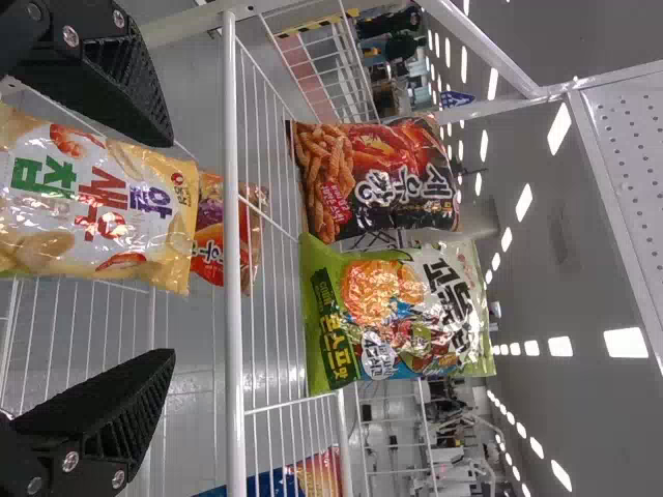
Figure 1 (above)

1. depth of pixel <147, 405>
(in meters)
0.128
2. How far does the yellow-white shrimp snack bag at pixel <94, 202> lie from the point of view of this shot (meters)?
0.425
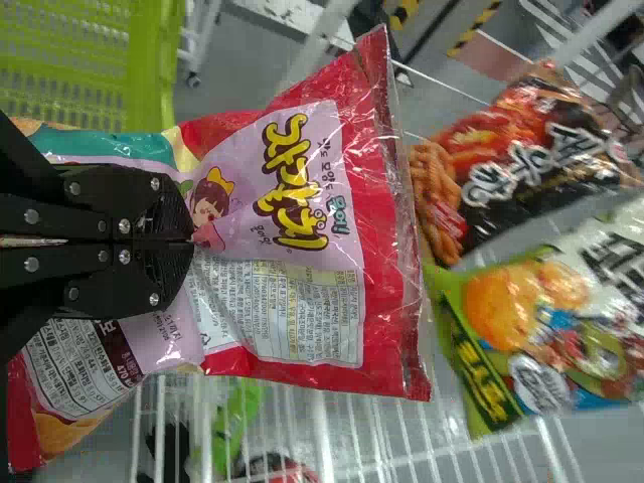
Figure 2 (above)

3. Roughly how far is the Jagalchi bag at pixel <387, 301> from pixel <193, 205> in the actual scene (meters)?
0.099
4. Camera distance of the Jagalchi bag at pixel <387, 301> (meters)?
0.155
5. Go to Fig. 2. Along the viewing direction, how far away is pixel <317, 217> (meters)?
0.161
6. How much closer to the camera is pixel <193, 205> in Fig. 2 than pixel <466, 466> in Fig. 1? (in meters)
6.108
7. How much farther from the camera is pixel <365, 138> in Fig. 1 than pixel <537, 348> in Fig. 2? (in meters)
0.165
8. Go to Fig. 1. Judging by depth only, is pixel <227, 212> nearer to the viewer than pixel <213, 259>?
yes
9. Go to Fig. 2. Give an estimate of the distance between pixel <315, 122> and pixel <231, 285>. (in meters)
0.080
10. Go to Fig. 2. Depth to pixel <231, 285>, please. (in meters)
0.173
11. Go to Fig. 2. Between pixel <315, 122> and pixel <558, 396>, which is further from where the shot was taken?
pixel <558, 396>
